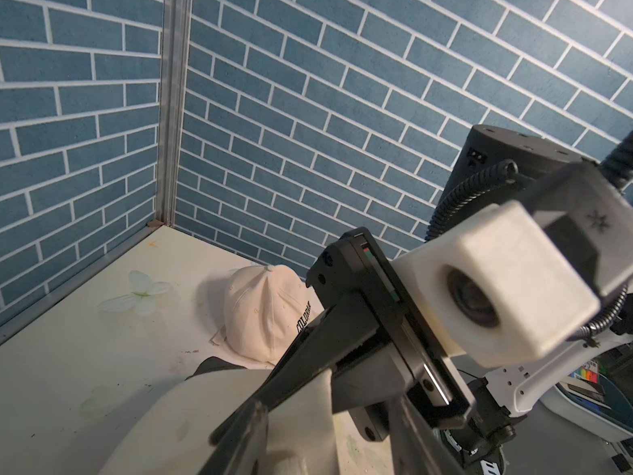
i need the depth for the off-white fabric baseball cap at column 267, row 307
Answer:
0.493 m.
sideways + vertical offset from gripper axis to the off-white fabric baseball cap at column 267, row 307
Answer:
Left 0.108 m; down 0.222 m.
